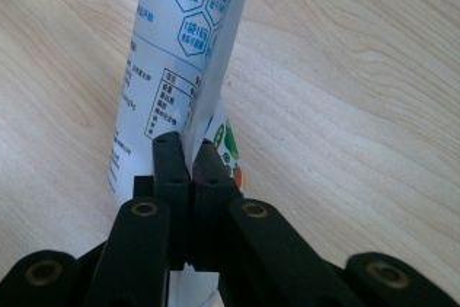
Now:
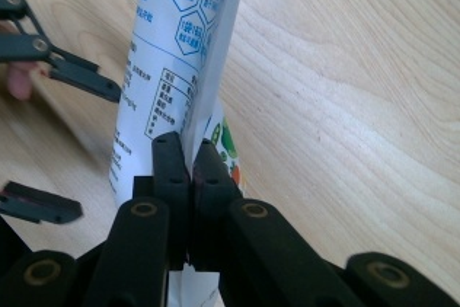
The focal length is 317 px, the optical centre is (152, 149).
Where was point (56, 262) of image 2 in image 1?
on the gripper
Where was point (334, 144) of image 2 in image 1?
[246, 88]
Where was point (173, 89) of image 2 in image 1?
moved
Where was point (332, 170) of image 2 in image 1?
[248, 117]
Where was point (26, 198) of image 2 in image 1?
moved
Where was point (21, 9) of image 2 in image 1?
moved
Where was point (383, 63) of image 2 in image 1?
out of view
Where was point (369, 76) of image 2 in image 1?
[272, 10]
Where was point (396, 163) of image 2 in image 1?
[316, 101]
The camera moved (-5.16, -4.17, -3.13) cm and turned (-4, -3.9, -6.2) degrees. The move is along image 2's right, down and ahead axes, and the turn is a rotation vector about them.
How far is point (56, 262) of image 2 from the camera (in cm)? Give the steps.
Same point in image 1: it moves with the camera, so can't triangulate
Estimated depth ≈ 5.9 cm
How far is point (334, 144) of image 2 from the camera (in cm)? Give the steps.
Same point in image 1: (246, 88)
Lens distortion: small
Corrected for the turn = (246, 88) rotated by (4, 3.9, 6.2) degrees = (279, 75)
Disparity in y = 75 - 144 = -69 px
Pixels from centre = 75 - 149 = -74 px
Depth = (focal length × move down - pixels from centre × move ahead) / disparity = (317 × (-4.17) - (-74) × (-3.13)) / (-69) = (-1321.89 - 231.62) / (-69) = -1553.51 / (-69) = 22.5 cm
